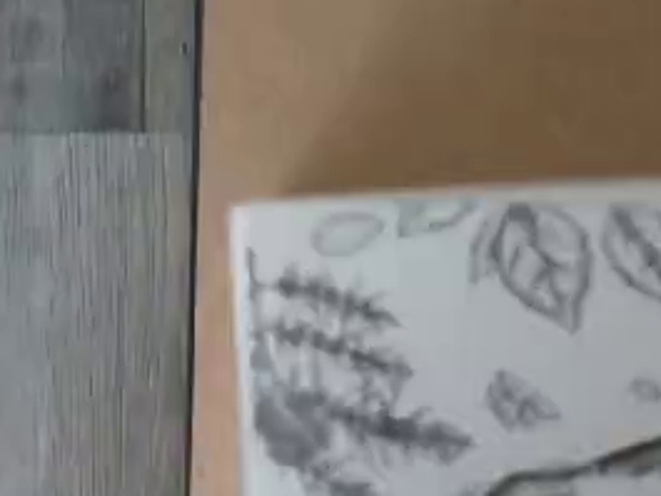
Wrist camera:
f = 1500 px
**The spot at pixel (360, 93) or the spot at pixel (58, 85): which one is nearer the camera? Answer in a sentence.**
That would be the spot at pixel (360, 93).

**What's the distance to the spot at pixel (320, 330) from the camera position (cm)? Tell me briefly.**
11.5 cm.

**How much extra distance from the camera does the spot at pixel (93, 170) have compared with the spot at pixel (372, 357) (cm)? Tell me briefly.**
Estimated 25.3 cm.

